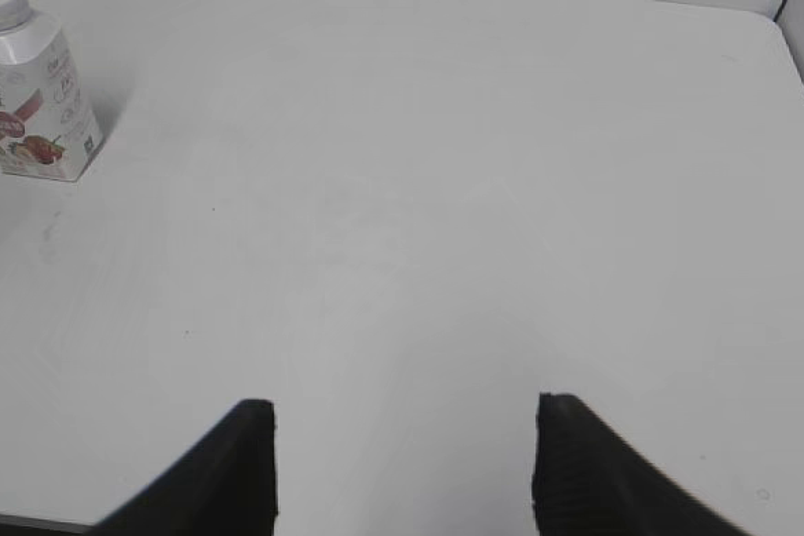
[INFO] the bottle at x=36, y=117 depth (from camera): 38.8 cm
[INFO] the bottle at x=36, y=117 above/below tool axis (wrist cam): 1.0 cm up
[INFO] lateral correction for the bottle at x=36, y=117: 20.7 cm left
